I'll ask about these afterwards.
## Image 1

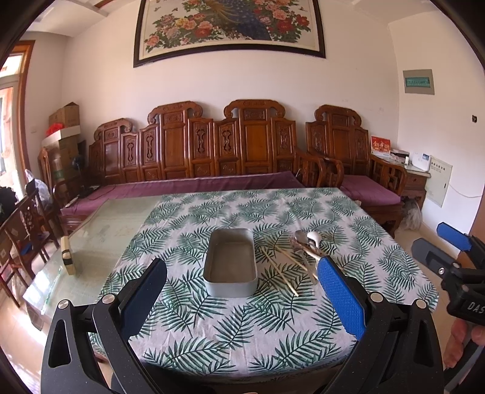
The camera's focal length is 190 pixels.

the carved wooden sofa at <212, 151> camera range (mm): 1523
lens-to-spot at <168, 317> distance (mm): 336
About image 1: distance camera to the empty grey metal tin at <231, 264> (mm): 495
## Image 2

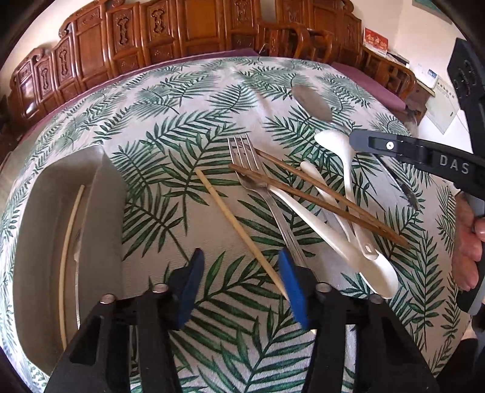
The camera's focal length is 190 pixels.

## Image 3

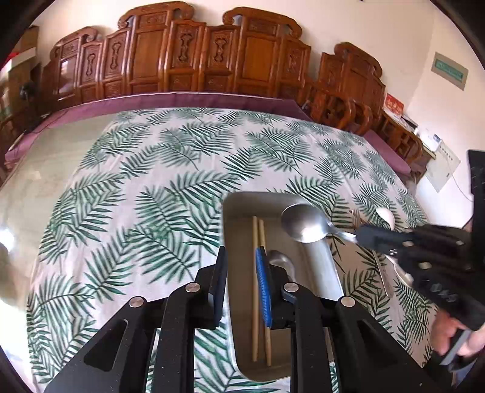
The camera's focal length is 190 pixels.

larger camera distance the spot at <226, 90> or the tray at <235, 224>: spot at <226, 90>
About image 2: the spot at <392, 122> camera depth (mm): 282
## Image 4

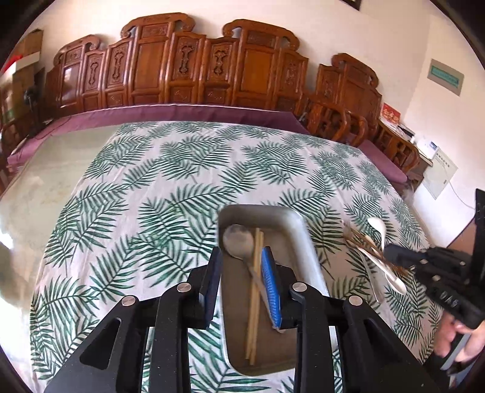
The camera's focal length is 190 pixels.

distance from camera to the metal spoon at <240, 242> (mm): 257
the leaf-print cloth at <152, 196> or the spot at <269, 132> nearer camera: leaf-print cloth at <152, 196>
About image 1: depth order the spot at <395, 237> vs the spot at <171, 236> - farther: spot at <395, 237>
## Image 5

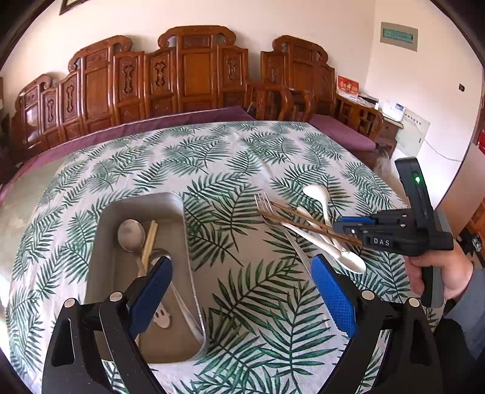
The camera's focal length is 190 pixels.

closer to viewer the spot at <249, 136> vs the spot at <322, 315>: spot at <322, 315>
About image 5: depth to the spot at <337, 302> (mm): 75
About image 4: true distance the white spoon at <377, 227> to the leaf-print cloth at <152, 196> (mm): 470
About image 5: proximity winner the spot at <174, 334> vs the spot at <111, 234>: spot at <174, 334>
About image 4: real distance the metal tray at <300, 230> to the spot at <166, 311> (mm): 227
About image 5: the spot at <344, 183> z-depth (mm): 398
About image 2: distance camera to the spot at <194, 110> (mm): 243
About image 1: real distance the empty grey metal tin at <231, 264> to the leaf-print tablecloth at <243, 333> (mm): 211
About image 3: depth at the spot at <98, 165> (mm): 294
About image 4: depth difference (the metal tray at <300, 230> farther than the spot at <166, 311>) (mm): 195
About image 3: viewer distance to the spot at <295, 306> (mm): 70
